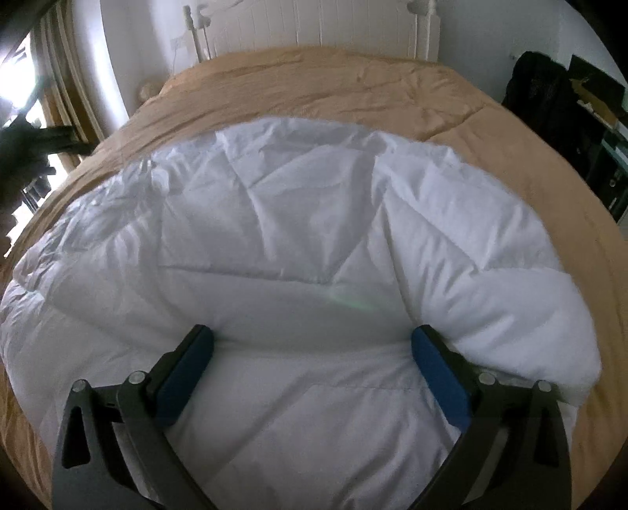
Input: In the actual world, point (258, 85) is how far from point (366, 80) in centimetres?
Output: 33.2
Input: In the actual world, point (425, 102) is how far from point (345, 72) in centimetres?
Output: 37.1
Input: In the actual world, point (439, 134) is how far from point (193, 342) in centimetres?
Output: 42.2
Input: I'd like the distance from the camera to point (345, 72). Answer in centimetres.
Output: 64.0
